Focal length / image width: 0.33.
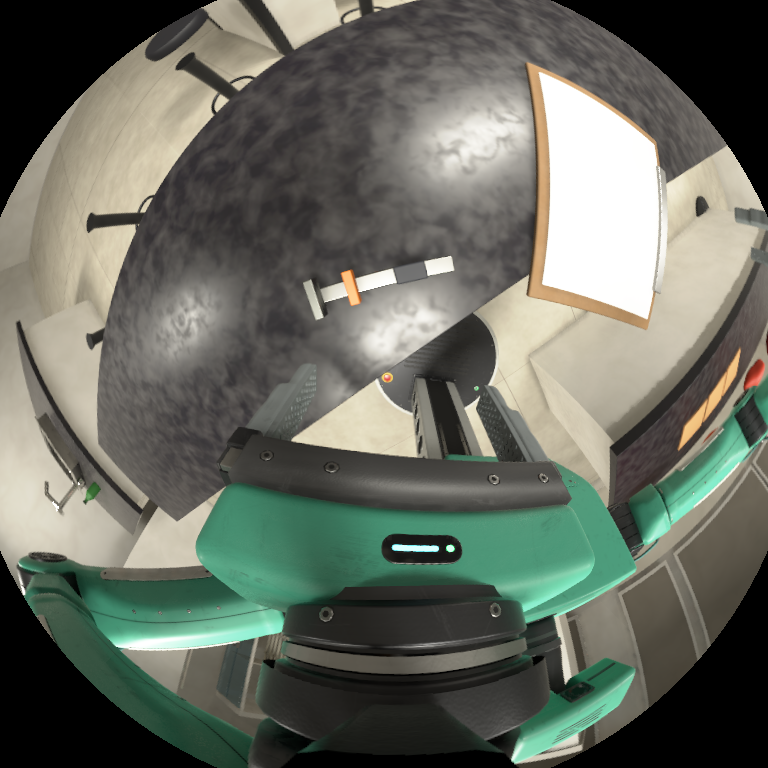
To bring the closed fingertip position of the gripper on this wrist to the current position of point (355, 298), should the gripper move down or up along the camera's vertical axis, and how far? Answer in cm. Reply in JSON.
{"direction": "up", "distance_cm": 12.1}

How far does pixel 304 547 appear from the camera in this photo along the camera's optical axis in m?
0.046

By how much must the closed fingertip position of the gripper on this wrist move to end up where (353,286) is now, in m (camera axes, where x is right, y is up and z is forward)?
(-0.052, 0.136, 0.162)

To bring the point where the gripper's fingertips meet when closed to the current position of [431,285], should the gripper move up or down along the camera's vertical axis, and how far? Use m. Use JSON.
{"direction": "up", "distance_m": 0.148}

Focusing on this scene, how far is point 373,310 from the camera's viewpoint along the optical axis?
0.372 meters

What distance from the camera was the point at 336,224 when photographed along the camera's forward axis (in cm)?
30.9

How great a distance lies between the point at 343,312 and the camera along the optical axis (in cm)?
37.4

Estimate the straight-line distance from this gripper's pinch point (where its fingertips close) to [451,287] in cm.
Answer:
25.3

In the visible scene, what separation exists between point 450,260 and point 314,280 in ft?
0.643

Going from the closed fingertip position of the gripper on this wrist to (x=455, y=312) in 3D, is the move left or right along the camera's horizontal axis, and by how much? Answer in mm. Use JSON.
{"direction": "right", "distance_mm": 99}

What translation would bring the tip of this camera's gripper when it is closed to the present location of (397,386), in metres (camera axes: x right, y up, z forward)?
(0.050, -0.009, 0.964)

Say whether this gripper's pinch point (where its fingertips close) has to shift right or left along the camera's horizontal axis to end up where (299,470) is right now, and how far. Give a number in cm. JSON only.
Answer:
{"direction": "left", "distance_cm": 3.5}

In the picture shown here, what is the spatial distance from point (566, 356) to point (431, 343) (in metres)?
0.753

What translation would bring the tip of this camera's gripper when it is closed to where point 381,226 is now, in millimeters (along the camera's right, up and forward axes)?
(-14, 226, 146)

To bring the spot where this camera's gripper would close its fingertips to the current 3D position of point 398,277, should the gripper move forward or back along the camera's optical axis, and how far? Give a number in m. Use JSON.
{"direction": "forward", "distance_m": 0.158}

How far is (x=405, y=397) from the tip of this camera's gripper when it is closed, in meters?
0.996

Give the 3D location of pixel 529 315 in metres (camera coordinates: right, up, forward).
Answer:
(0.802, 0.377, 1.197)

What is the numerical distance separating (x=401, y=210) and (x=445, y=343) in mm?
766

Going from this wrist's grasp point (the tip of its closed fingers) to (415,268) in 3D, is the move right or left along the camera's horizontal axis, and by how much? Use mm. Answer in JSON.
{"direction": "right", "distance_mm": 32}

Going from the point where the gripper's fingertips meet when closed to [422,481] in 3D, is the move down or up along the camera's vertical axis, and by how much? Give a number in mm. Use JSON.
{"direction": "down", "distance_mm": 26}
